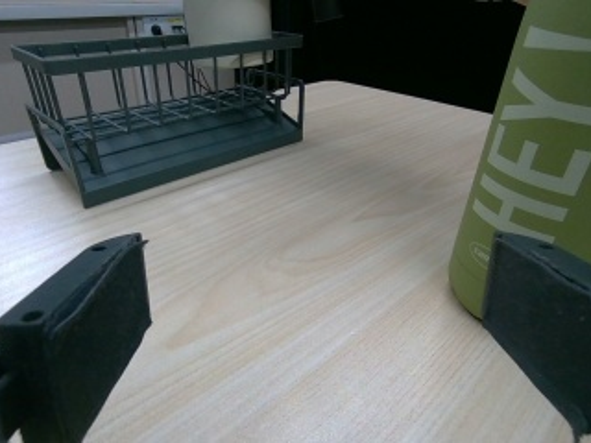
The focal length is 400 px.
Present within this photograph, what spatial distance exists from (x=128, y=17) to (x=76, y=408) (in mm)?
1739

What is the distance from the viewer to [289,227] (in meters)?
0.277

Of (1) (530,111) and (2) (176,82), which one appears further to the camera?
(2) (176,82)

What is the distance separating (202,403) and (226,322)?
0.045m

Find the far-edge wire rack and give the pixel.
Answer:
(161, 111)

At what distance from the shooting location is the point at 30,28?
1.295 m

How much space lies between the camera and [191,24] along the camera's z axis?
0.345 metres

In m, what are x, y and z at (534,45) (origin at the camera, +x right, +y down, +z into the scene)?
(0.088, -0.065, 0.149)

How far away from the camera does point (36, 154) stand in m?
0.384

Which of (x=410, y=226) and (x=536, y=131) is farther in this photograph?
(x=410, y=226)

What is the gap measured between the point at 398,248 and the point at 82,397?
0.718ft

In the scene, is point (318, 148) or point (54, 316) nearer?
point (54, 316)

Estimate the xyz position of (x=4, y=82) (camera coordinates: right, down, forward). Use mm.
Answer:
(-974, -467, 1304)

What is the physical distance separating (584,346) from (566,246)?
0.110 m

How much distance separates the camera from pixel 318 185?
0.337m

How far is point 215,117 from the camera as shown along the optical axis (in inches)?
15.81

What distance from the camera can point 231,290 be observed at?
219mm

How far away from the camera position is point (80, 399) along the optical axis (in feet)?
0.215
